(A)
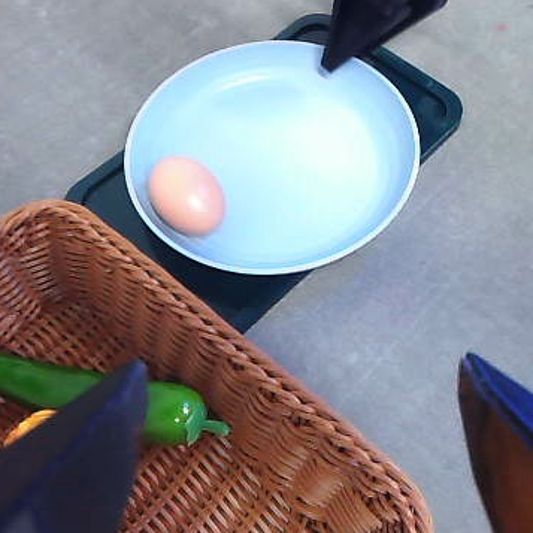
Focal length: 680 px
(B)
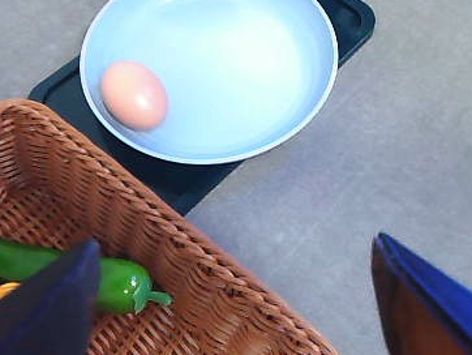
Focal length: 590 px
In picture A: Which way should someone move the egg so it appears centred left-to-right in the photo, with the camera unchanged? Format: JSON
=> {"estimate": "right"}
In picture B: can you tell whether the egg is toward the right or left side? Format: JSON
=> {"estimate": "left"}
